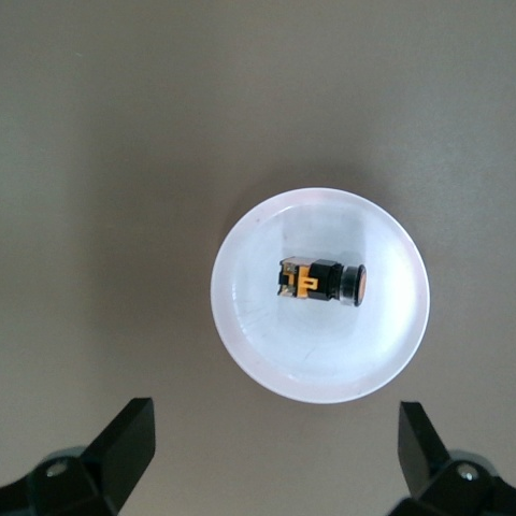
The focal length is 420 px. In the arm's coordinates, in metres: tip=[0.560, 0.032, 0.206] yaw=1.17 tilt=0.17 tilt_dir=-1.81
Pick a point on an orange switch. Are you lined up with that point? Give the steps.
Orange switch: at (321, 284)
Where the gripper would land: (328, 302)
Offset right in the image ~ -0.004 m
Offset up in the image ~ 0.016 m
Image right, in the arm's axes = (cos(yaw), sin(yaw)) = (cos(1.17), sin(1.17)) = (0.390, 0.921)
Image up, in the arm's axes = (-sin(yaw), cos(yaw)) = (-0.921, 0.390)
Move = offset right * image right + offset up * image up = -0.004 * (0.390, 0.921) + 0.016 * (-0.921, 0.390) = (-0.016, 0.003) m
New position = tip + move = (0.560, 0.032) + (-0.016, 0.003) = (0.544, 0.035) m
Length of the move = sqrt((-0.016)**2 + 0.003**2) = 0.016 m
Lined up (within 0.02 m)? 0.016 < 0.02, so yes
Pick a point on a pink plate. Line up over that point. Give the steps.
Pink plate: at (284, 354)
Where the gripper would land: (328, 302)
Offset right in the image ~ -0.044 m
Offset up in the image ~ -0.057 m
Image right, in the arm's axes = (cos(yaw), sin(yaw)) = (cos(1.17), sin(1.17)) = (0.390, 0.921)
Image up, in the arm's axes = (-sin(yaw), cos(yaw)) = (-0.921, 0.390)
Move = offset right * image right + offset up * image up = -0.044 * (0.390, 0.921) + (-0.057) * (-0.921, 0.390) = (0.035, -0.063) m
New position = tip + move = (0.560, 0.032) + (0.035, -0.063) = (0.595, -0.031) m
Length of the move = sqrt(0.035**2 + (-0.063)**2) = 0.072 m
Lined up to begin with (within 0.02 m)? 0.072 >= 0.02, so no
